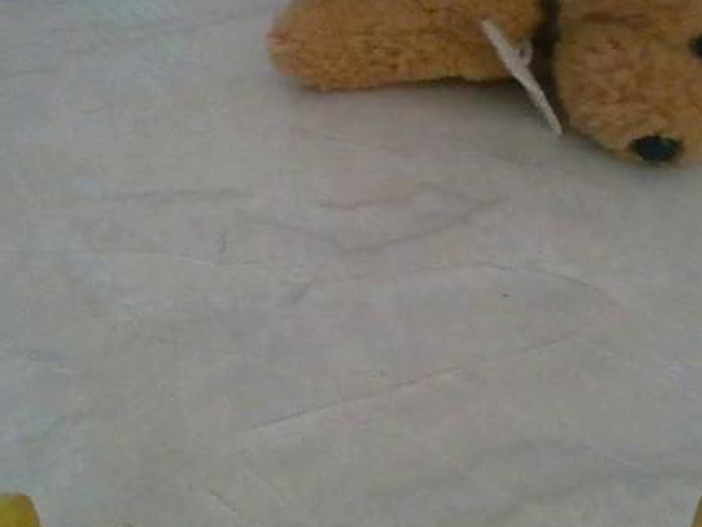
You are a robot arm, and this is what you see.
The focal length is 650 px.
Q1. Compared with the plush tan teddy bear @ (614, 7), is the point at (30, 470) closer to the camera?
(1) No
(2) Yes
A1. 2

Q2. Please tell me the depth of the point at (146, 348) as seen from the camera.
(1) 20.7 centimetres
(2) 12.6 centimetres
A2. 1

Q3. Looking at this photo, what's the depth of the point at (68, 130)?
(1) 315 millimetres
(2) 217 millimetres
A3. 1

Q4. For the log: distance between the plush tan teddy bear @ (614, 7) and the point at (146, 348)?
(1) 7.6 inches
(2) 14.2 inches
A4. 1

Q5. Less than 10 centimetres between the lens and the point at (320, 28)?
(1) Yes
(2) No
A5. 2

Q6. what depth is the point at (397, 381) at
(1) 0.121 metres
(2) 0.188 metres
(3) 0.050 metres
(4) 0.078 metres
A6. 2

